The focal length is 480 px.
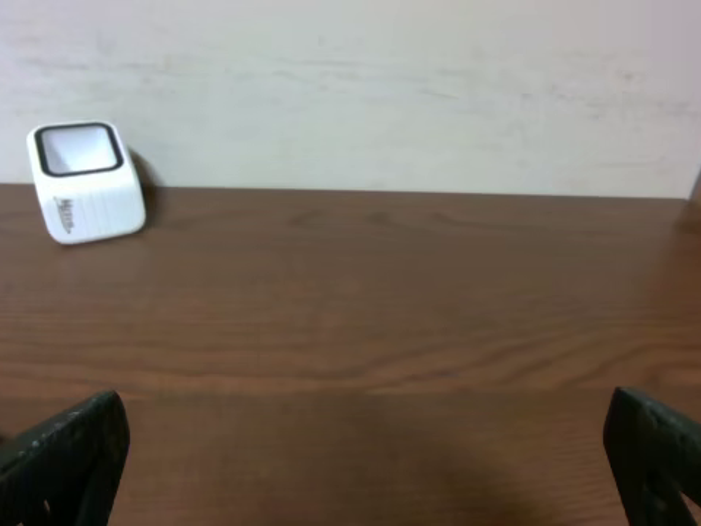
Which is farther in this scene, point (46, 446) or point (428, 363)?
point (428, 363)

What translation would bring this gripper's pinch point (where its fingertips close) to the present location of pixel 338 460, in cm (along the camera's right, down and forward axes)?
(-0.9, 7.9, 17.8)

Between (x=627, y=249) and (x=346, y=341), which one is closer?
(x=346, y=341)

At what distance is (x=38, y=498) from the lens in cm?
6.9

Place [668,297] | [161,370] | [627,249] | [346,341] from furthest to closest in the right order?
[627,249] → [668,297] → [346,341] → [161,370]

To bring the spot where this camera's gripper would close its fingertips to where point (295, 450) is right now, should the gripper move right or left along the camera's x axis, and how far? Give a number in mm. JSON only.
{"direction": "left", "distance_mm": 34}

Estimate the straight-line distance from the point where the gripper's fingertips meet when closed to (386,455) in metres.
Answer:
0.20

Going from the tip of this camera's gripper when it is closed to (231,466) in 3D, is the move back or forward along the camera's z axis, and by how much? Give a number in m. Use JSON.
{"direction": "forward", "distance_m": 0.172}

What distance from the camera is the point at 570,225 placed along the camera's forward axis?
0.56 meters

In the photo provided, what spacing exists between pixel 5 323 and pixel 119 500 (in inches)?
7.75

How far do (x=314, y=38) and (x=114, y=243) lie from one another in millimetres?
305

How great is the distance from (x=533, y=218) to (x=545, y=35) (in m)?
0.21

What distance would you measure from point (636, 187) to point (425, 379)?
1.649 feet

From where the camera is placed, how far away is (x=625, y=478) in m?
0.09

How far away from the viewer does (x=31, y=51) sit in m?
0.51

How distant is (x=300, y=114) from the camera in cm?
56.4

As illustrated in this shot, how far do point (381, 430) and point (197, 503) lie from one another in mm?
111

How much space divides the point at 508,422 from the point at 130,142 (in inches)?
20.15

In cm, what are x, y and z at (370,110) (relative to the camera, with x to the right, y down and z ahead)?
(2.4, -18.3, 56.8)

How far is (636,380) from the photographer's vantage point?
0.34 metres

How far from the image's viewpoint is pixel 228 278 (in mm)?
429

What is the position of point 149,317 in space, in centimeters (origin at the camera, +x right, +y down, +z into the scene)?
(-15.8, 4.3, 37.6)

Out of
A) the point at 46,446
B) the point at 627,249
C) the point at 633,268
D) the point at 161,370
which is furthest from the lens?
the point at 627,249

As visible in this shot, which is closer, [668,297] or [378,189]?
[668,297]

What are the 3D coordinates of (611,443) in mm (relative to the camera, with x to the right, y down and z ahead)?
(53, 36, 94)

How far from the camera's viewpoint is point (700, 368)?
13.95 inches

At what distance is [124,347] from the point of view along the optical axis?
347 millimetres
